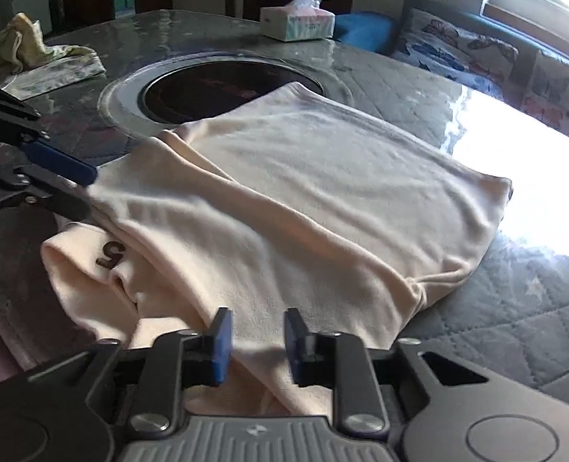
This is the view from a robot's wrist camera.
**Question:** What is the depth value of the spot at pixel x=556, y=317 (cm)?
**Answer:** 21.2

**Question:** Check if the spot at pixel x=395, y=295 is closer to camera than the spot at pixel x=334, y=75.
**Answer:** Yep.

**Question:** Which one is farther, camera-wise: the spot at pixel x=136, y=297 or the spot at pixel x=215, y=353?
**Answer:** spot at pixel x=136, y=297

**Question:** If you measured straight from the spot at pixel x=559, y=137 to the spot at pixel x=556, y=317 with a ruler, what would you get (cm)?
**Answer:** 44.2

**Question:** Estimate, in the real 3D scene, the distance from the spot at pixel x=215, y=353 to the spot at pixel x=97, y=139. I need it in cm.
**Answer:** 31.2

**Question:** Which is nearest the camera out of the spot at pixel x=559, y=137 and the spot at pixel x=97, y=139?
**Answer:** spot at pixel x=97, y=139

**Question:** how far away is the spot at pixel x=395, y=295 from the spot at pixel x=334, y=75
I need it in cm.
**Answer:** 40.5

